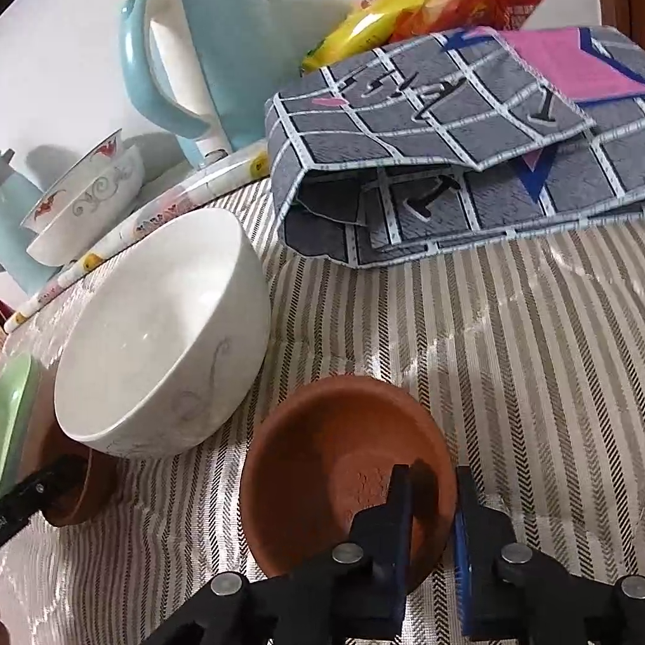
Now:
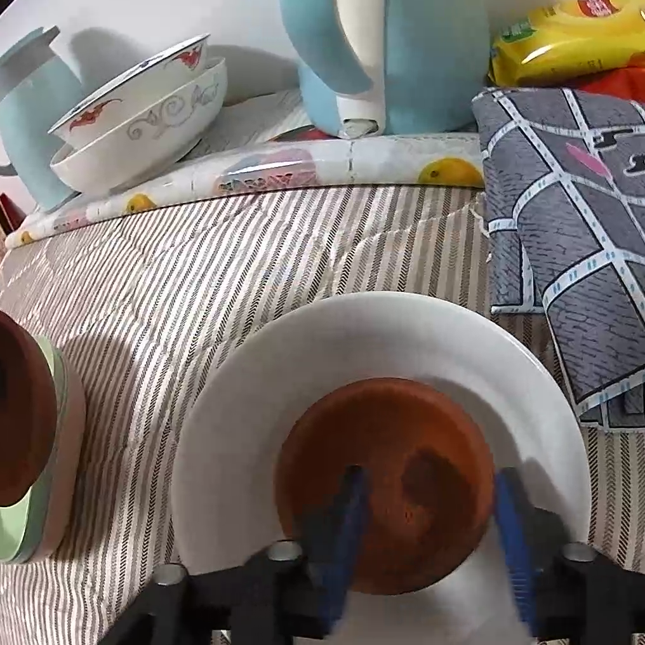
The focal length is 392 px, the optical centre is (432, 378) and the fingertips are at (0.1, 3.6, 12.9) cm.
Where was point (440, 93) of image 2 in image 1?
[263, 113]
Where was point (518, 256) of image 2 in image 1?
[275, 190]
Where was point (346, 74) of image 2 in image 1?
[189, 125]
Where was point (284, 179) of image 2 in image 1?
[173, 210]
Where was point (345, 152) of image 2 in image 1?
[202, 177]
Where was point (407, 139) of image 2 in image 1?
[239, 152]
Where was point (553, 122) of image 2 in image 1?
[307, 91]
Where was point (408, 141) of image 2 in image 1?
[238, 152]
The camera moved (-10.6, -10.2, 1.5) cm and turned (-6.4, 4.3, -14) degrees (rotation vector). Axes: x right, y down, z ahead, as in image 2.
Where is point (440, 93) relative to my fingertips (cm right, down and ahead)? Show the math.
Match in image 1: (263, 113)
Lens distortion: too large to triangulate
Estimated depth ≈ 20.5 cm
Right of the camera ≈ 0.5 cm
Down from the camera ≈ -18.5 cm
Offset = (right, down, depth) − fingertips = (0.5, -18.5, 20.5) − (0.1, 3.6, 12.9) = (0.4, -22.1, 7.6) cm
Between the fingers? no
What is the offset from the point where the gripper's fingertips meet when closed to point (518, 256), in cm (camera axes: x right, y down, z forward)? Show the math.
Match in image 1: (275, 190)
Lens distortion: too large to triangulate
Estimated depth ≈ 17.0 cm
Right of the camera ≈ 3.9 cm
Down from the camera ≈ -5.5 cm
Offset = (right, down, depth) − fingertips = (3.9, -5.5, 17.0) − (0.1, 3.6, 12.9) = (3.8, -9.1, 4.1) cm
Between the fingers? no
